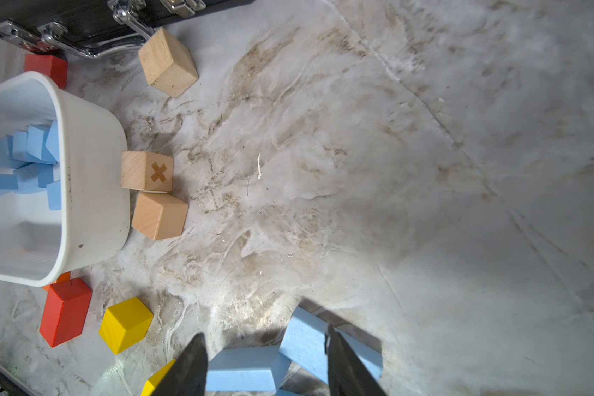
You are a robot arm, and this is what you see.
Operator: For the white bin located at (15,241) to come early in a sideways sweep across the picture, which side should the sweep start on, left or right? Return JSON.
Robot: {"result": "left"}
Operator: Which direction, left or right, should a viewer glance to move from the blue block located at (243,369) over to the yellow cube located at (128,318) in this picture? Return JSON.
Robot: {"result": "left"}
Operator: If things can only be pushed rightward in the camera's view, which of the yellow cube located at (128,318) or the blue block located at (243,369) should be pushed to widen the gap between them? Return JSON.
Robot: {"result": "the blue block"}
